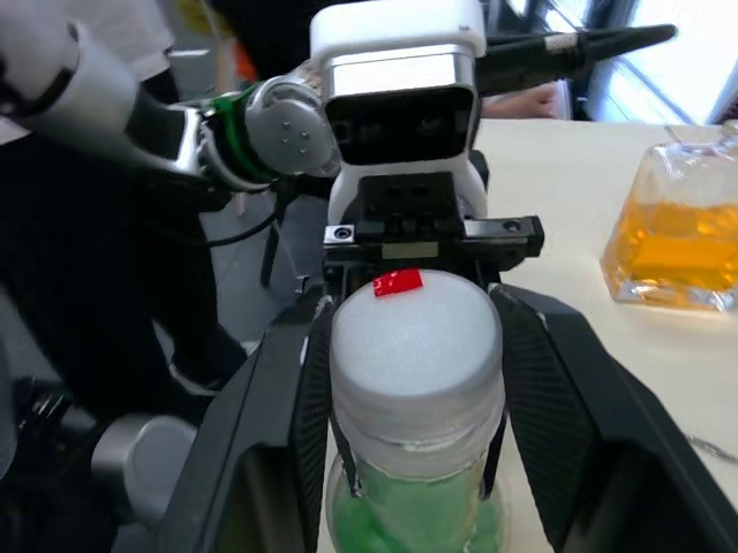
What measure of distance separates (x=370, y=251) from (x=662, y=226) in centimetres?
28.4

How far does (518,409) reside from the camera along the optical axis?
86 millimetres

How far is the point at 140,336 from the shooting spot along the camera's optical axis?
660 mm

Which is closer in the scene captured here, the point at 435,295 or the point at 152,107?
the point at 435,295

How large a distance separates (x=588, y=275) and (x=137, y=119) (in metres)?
0.367

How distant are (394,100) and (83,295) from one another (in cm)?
57.8

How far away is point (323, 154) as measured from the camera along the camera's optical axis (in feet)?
0.859

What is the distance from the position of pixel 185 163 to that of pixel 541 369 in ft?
0.951

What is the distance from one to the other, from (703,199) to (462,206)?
0.257m

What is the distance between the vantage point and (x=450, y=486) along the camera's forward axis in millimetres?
101

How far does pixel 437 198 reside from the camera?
148 millimetres

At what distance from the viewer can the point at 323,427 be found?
0.083 metres

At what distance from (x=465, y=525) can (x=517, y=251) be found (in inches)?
3.25

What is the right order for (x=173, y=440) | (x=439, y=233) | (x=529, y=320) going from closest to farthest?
(x=529, y=320) < (x=439, y=233) < (x=173, y=440)

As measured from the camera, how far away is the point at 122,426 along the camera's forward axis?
1.173 ft

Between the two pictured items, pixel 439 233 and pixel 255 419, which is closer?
pixel 255 419

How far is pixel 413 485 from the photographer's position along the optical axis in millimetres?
99

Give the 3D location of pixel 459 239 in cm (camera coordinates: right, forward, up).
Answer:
(2.9, 14.5, 1.1)

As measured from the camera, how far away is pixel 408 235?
146 mm

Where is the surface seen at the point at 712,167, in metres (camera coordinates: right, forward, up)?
(0.238, 0.310, 0.073)

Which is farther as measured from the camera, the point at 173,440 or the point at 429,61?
the point at 173,440

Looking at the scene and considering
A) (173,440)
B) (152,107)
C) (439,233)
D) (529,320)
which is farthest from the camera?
(173,440)

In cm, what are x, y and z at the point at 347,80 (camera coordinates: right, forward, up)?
(-0.5, 10.9, 4.6)
